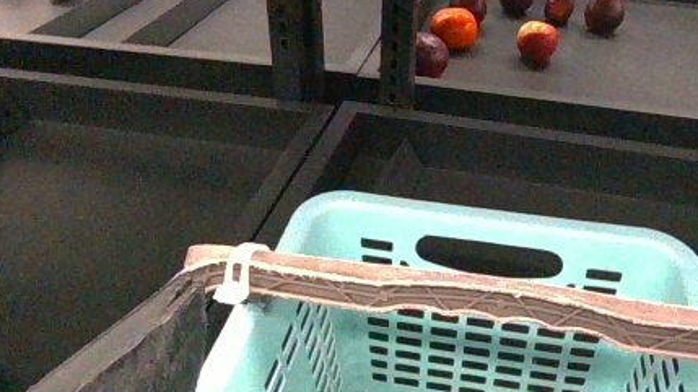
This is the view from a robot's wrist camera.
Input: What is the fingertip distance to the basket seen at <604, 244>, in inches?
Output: About 15.1 in.
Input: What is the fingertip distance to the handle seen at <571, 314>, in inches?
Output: About 5.9 in.
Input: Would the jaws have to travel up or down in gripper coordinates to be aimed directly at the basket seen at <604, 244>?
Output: Down.
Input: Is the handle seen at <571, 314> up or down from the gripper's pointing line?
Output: Down.
